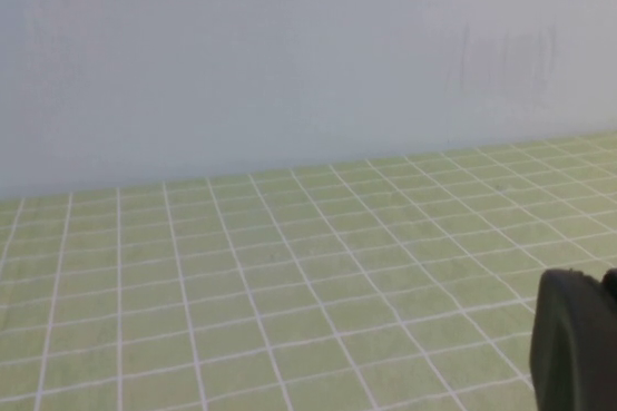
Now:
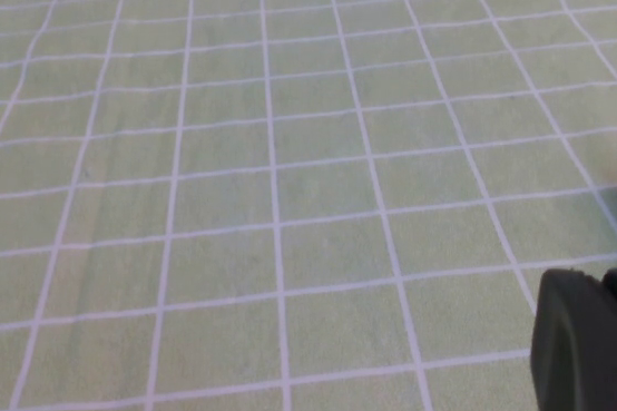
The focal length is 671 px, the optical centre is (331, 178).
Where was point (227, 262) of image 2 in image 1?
out of view
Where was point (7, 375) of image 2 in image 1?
out of view
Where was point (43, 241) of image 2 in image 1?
out of view
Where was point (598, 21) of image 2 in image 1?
[427, 330]
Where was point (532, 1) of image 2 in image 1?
[370, 314]
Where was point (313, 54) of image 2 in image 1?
[168, 385]
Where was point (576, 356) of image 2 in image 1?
on the gripper
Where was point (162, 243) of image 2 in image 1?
out of view
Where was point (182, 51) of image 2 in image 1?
[32, 395]
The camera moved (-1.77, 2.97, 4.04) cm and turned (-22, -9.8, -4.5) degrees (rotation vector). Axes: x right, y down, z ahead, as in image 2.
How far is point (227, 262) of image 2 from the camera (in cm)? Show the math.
Same point in image 1: out of view, so can't triangulate
Depth by eye ~ 28.4 cm
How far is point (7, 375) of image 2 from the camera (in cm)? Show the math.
Same point in image 1: out of view, so can't triangulate
Depth by eye ~ 24.8 cm
